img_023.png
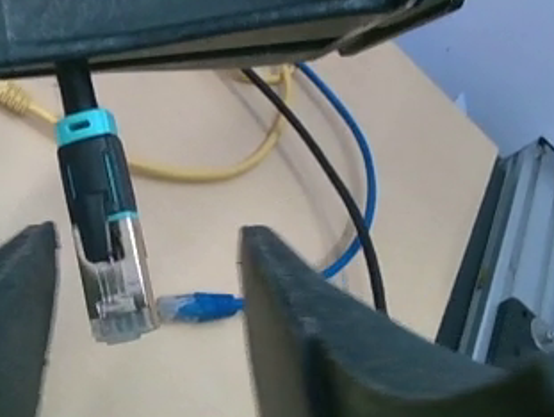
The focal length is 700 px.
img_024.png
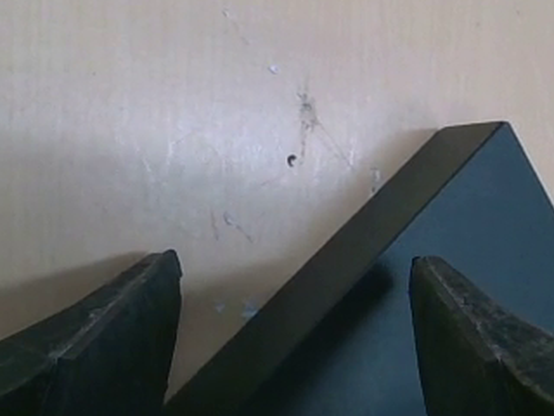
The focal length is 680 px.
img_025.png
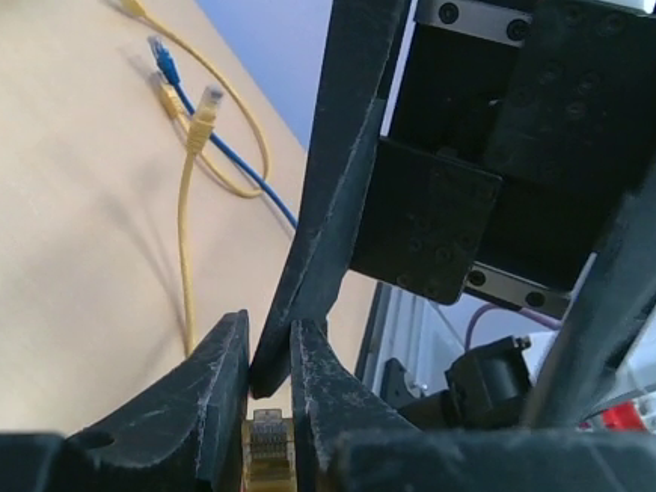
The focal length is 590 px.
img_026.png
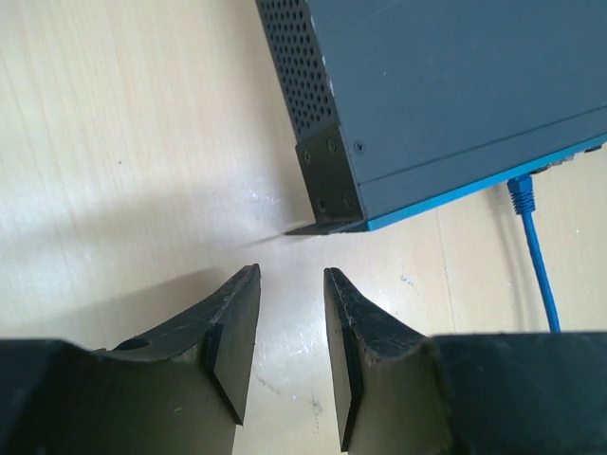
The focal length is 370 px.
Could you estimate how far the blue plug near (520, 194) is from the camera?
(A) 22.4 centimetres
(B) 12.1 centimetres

(A)

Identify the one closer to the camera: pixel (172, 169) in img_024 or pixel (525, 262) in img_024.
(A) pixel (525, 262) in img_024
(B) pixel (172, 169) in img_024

(B)

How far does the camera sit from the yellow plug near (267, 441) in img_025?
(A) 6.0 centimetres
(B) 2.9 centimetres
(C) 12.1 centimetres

(C)

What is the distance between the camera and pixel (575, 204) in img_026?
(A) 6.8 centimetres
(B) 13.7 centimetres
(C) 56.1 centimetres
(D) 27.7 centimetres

(D)

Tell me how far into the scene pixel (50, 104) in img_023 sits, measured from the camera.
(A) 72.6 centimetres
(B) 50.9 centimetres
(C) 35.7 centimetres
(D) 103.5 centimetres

(C)

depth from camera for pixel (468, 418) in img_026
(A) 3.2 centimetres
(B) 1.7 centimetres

(A)

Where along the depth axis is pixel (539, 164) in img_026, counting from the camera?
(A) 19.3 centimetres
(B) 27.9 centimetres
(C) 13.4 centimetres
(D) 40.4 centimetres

(A)

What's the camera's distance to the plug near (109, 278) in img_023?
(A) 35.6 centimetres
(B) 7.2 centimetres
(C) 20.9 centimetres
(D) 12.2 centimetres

(D)

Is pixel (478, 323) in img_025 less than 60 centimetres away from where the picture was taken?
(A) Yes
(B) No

(B)

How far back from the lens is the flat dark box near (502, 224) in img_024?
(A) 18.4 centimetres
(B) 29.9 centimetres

(A)

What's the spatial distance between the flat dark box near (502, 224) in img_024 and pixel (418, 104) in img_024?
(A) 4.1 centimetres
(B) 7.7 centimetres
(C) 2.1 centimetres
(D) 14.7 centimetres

(A)

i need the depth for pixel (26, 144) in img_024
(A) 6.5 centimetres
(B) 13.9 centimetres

(B)

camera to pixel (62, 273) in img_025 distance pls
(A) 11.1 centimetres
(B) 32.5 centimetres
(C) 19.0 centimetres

(B)

